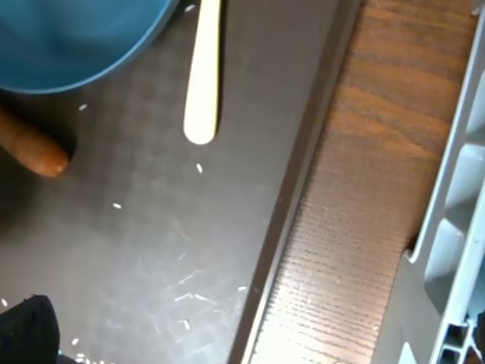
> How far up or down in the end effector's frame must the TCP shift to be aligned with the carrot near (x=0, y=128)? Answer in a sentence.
The gripper's vertical error to the carrot near (x=0, y=128), expressed in its own frame, is 0.036 m down.
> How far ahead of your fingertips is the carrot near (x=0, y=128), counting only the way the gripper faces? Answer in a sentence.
Moving straight along its axis, the tool tip reaches the level of the carrot near (x=0, y=128) after 0.227 m.
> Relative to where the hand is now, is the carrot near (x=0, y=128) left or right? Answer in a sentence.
Relative to the gripper, the carrot near (x=0, y=128) is on the left.
